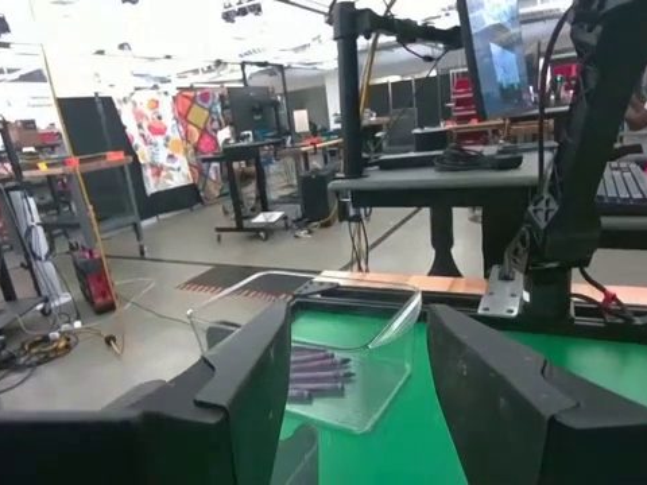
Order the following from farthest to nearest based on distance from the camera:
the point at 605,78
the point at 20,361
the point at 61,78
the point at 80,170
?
the point at 61,78
the point at 80,170
the point at 20,361
the point at 605,78

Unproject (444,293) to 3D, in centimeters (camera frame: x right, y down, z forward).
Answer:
(18.7, 7.9, 67.9)

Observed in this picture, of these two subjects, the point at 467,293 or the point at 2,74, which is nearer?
the point at 467,293

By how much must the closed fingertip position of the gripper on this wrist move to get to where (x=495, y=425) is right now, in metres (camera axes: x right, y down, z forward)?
(0.020, 0.011, -0.036)

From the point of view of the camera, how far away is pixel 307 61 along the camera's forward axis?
5.308 m

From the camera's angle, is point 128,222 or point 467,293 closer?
point 467,293

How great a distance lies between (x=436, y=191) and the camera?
93.2cm

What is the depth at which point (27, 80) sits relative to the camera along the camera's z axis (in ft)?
15.805

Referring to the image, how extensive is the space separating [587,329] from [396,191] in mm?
528

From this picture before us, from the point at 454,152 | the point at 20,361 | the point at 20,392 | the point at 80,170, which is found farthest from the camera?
the point at 80,170

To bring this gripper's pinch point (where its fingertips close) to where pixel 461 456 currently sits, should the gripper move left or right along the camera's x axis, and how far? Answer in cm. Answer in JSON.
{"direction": "right", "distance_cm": 1.8}

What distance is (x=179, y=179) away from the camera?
5861 mm

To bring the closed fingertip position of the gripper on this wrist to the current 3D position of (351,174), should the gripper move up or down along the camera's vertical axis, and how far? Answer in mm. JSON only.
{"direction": "up", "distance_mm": 187}

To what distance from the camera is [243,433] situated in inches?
2.51

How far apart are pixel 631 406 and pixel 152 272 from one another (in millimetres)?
4164

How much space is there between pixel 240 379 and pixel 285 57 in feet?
18.937

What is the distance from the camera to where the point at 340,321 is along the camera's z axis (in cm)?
65.9

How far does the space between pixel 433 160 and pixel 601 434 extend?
1100 mm

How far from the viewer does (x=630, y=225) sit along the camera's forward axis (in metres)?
0.753

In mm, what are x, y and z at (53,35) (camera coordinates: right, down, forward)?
(-3056, -2339, 4887)

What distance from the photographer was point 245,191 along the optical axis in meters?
5.240

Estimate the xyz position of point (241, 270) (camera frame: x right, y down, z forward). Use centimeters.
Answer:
(-68.2, 23.2, 365.1)

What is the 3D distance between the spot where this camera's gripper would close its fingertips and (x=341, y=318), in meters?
0.567

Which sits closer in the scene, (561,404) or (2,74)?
(561,404)

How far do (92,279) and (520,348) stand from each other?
11.347 feet

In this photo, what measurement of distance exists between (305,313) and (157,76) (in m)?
5.801

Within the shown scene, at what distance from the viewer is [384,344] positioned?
1.277 feet
